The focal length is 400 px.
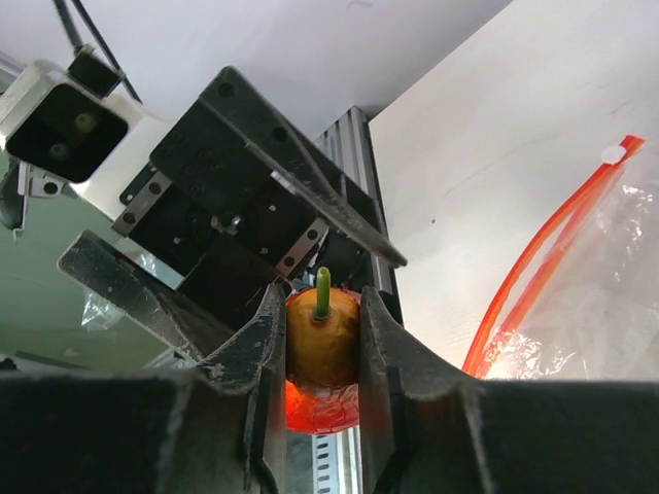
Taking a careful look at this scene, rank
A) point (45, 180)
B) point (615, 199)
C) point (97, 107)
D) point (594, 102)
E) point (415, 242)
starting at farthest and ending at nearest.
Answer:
point (45, 180), point (415, 242), point (594, 102), point (615, 199), point (97, 107)

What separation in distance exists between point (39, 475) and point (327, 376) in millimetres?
91

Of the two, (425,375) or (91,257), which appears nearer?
(425,375)

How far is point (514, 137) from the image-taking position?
1.394ft

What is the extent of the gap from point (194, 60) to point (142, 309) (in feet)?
1.860

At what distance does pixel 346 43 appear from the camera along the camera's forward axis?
61.5cm

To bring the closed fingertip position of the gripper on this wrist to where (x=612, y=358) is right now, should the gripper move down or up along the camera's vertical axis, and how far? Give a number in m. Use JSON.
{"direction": "down", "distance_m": 0.064}

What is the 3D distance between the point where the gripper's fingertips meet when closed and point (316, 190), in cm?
4.5

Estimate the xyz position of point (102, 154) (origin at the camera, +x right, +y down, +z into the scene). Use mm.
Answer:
(-117, -47, 202)

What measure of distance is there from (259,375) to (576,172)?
0.380 meters

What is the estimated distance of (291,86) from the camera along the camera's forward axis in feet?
2.205

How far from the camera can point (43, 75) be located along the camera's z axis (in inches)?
6.77

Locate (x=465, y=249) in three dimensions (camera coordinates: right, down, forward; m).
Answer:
(0.138, 0.003, 0.417)

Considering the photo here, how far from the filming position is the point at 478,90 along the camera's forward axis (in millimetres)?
493

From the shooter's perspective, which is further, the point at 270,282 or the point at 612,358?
the point at 612,358

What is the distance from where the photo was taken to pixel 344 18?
0.584 metres

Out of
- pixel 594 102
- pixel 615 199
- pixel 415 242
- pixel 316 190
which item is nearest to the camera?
pixel 316 190

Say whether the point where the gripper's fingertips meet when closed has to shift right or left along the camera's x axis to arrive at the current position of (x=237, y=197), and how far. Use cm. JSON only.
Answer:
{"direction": "left", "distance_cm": 4.7}

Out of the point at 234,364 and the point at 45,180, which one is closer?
the point at 234,364

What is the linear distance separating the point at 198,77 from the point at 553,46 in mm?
511

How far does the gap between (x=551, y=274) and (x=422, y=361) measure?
0.979 feet

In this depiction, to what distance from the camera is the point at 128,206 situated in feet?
0.663

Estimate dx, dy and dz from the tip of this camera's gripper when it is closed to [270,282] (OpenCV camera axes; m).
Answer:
(-0.032, 0.003, 0.069)

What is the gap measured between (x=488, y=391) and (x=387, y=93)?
713 mm

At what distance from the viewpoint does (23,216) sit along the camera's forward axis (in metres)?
0.595

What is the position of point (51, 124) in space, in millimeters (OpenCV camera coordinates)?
(-127, -55, 180)

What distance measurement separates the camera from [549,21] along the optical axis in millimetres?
452
